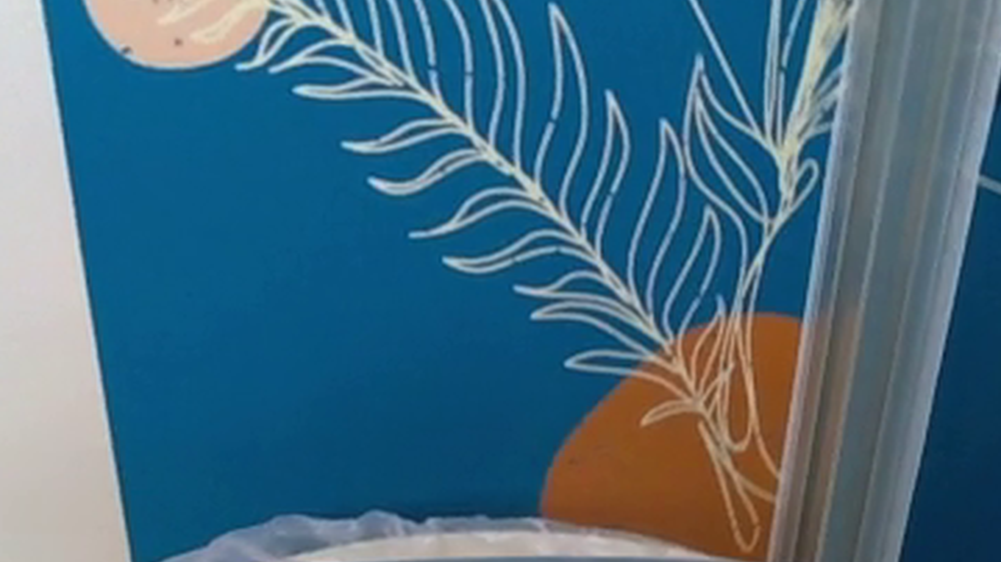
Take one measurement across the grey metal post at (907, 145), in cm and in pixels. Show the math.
Real span ~ 5.2 cm
Opposite edges: (835, 131), (982, 160)
Span in the image = sqrt((982 - 835)**2 + (160 - 131)**2) = 150 px
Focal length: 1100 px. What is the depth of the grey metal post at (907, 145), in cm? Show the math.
Depth = focal length * real span / span in the image = 1100 * 5.2 / 150 = 38.1 cm
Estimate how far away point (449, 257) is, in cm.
36.4
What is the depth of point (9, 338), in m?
0.325
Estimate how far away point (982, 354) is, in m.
0.385
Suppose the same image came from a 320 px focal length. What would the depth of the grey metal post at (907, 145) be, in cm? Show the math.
Depth = focal length * real span / span in the image = 320 * 5.2 / 150 = 11.1 cm
